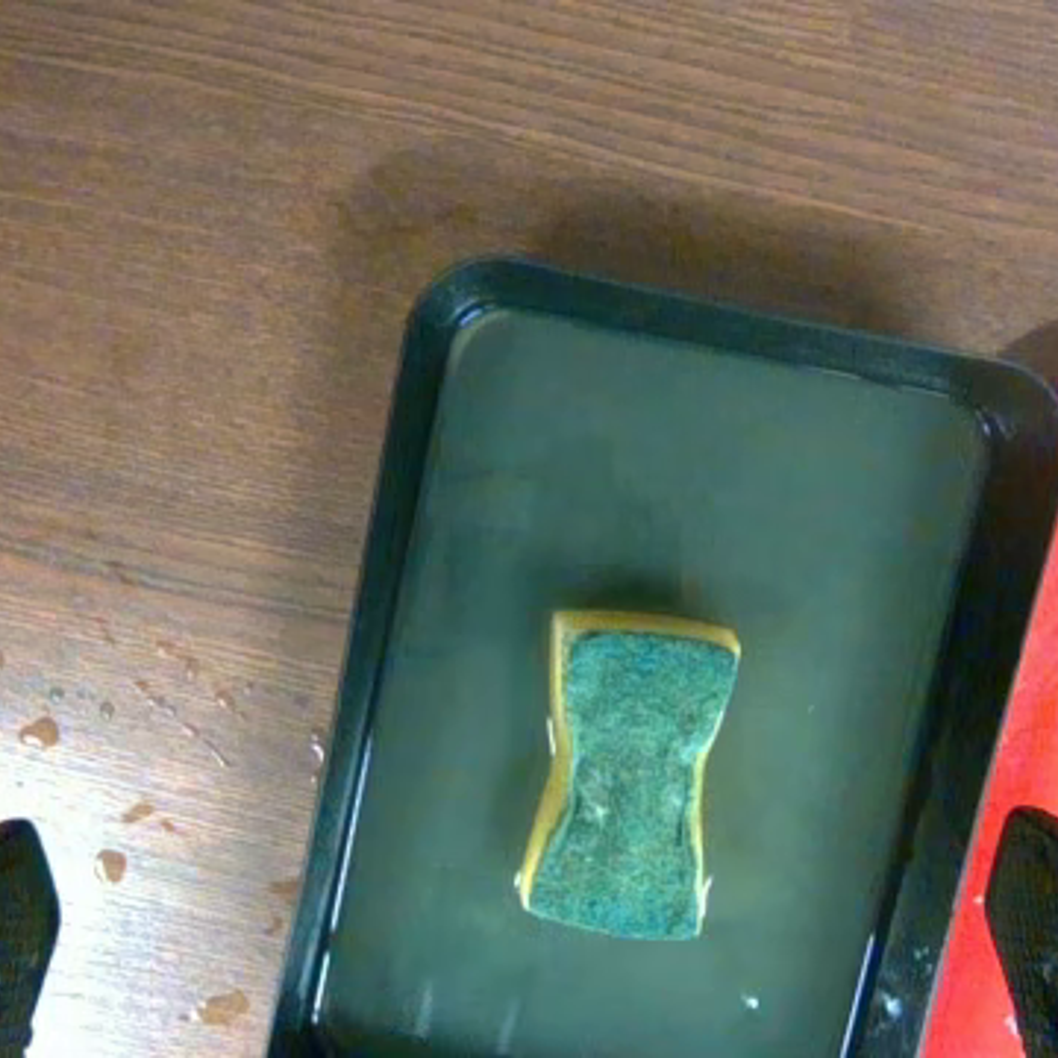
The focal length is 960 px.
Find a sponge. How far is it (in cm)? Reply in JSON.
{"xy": [615, 883], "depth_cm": 28.8}
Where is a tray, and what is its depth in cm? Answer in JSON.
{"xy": [665, 454], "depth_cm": 30.5}
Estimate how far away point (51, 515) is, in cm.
31.9
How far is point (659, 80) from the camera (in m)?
0.30
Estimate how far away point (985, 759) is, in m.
0.28
